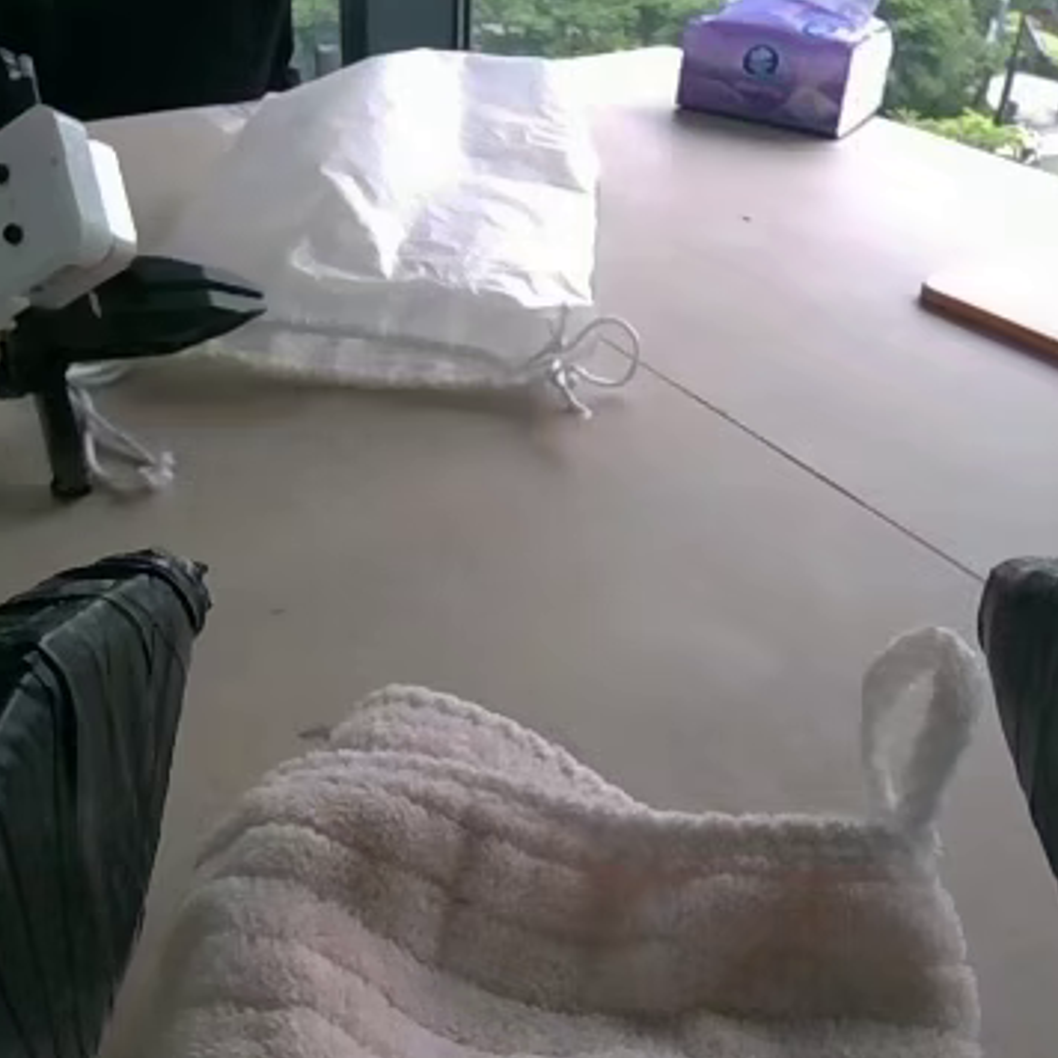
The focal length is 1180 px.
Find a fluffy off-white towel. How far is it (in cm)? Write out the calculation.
Location: (471, 973)
Endpoints: (182, 913), (952, 913)
Span in the image = 952 − 182 = 770 px
Physical span ≈ 13.3 cm
Depth = focal length × physical span ÷ span in the image = 1180 × 13.3 ÷ 770 = 20.4 cm
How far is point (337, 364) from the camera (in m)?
0.448
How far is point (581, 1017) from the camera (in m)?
0.200
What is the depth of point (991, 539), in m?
0.365
